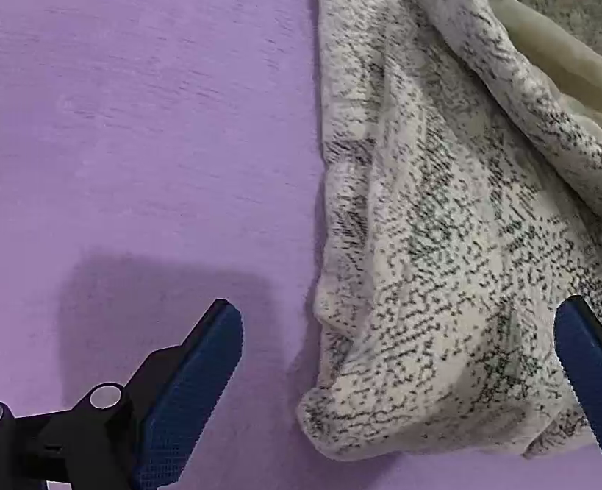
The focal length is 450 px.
1. Find the difference in distance from the camera, the point at (123,104) versus the point at (99,356). Give it in inches.
1.4 inches
2. Find the difference in distance from the camera, the point at (364,376) versus the point at (176,471). Give it in inches.
2.1 inches
3. Find the difference in distance from the camera, the point at (284,84) versus the point at (271,422). Give it in inches.
2.2 inches
4. In this picture, how far from the camera is the point at (20,40), in inches?
7.5 inches
